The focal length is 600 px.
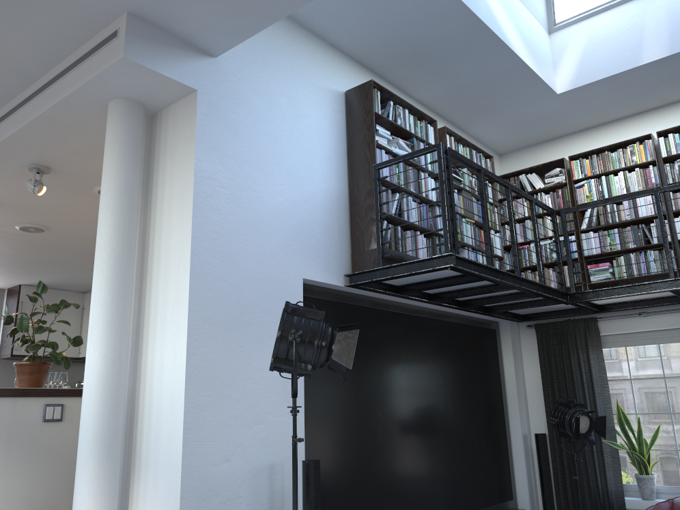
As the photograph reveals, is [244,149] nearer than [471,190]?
Yes

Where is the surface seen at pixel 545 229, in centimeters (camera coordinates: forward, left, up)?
(675, -229, 29)

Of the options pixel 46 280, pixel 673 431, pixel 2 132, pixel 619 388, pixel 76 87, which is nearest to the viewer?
pixel 76 87

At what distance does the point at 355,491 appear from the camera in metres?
4.54

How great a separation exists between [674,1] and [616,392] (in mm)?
3881

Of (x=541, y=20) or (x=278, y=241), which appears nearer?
(x=278, y=241)

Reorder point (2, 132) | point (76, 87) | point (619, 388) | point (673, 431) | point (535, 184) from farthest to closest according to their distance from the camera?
point (535, 184), point (619, 388), point (673, 431), point (2, 132), point (76, 87)

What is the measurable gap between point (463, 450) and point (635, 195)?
2860mm

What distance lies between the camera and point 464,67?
219 inches

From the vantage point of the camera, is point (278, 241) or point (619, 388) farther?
point (619, 388)

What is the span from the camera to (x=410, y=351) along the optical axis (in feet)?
17.8

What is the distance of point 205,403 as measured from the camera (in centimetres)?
350

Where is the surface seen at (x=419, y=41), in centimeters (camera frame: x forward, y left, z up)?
(512, -68, 183)

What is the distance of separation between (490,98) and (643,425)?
365 centimetres

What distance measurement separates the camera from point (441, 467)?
547cm

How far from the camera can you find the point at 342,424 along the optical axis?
4.56m

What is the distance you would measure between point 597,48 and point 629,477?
14.1ft

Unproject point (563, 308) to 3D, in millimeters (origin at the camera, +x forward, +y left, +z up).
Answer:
(6586, -2418, -574)

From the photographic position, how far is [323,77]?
16.3ft

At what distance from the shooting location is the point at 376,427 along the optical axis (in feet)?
16.0

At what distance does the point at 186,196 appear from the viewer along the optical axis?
374cm

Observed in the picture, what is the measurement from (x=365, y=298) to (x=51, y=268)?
548 centimetres

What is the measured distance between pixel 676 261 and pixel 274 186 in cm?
406
